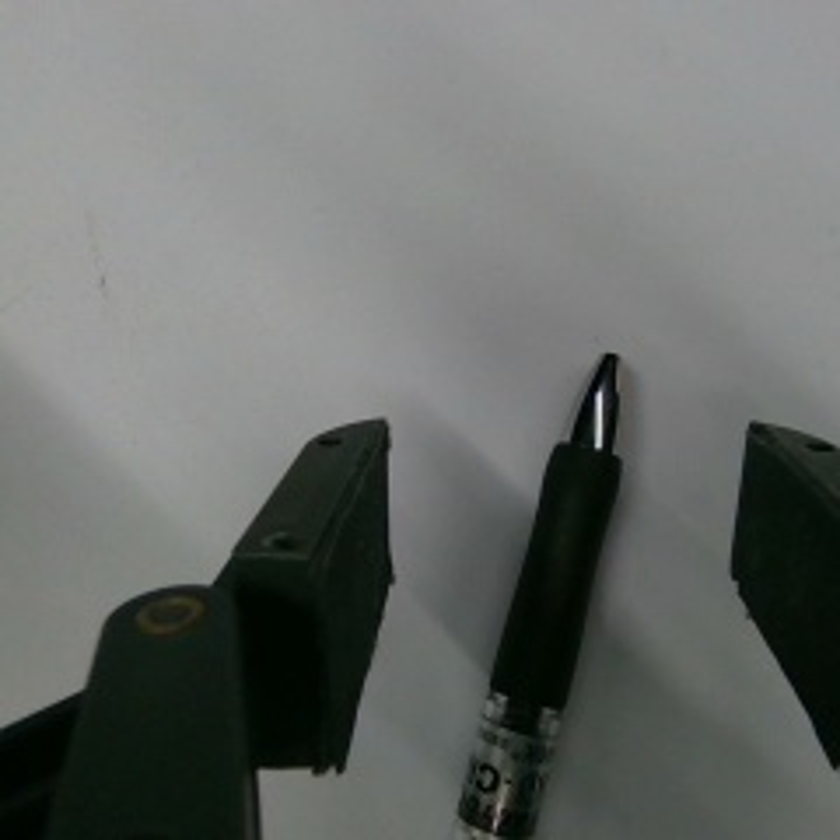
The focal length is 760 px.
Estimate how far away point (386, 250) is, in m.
0.13
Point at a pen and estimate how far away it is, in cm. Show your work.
Pixel: (537, 638)
Edge pixels: (515, 591), (587, 609)
Size in pixels = sqrt((587 - 515)**2 + (609 - 591)**2) = 74 px
Actual size ~ 1.1 cm
Distance = focal length * actual size / size in pixels = 760 * 1.1 / 74 = 11.3 cm
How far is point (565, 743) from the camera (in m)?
0.12
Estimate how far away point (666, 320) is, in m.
0.13
